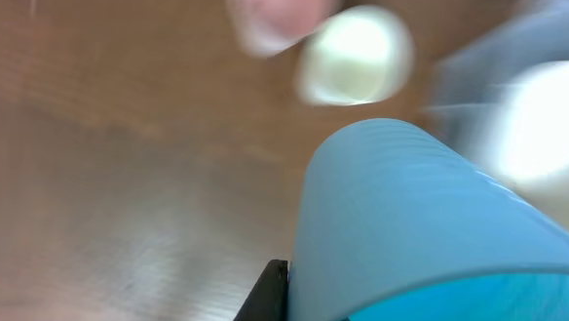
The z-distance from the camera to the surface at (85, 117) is 30cm.
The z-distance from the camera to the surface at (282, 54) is 34cm.
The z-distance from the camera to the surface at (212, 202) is 33cm.
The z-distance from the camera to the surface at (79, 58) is 30cm.
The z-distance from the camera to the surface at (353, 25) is 27cm.
